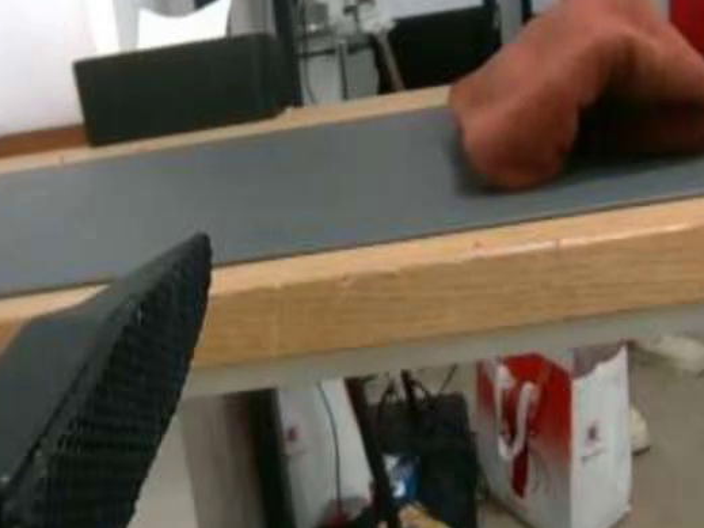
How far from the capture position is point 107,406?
0.297ft

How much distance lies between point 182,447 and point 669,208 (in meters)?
0.824

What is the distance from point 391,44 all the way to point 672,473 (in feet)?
5.895

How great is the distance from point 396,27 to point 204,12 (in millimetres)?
1973

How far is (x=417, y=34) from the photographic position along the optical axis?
2764 millimetres

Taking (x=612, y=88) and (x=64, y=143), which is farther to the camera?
(x=64, y=143)

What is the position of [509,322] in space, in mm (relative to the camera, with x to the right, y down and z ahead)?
(58, 16, 236)

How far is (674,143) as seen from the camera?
0.303 m

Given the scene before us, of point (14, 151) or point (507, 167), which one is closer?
point (507, 167)

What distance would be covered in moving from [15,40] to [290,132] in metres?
0.497

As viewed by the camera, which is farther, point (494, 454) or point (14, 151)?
point (494, 454)

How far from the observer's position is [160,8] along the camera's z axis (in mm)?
1038

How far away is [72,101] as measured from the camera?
93.8cm

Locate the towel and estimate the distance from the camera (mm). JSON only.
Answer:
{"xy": [586, 87], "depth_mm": 300}

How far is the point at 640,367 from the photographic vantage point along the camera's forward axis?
6.006 ft

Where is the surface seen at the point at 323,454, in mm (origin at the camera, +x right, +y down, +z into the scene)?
(-47, 274, 1294)

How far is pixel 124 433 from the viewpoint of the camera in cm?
9.5

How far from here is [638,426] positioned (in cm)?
152.6
